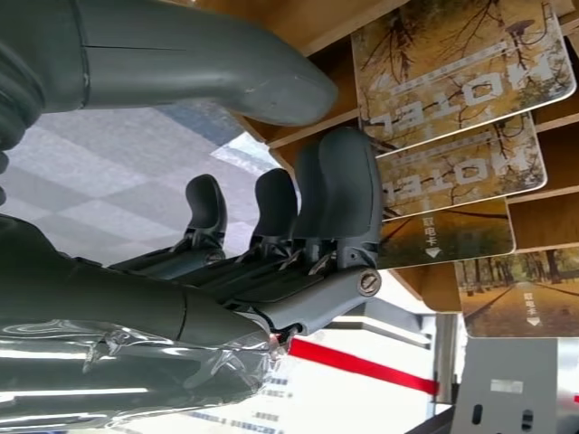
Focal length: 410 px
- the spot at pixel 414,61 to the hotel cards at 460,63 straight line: 1.7 centimeters.
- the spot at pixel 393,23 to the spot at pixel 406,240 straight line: 8.8 centimeters.
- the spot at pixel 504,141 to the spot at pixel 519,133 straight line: 0.5 centimeters.
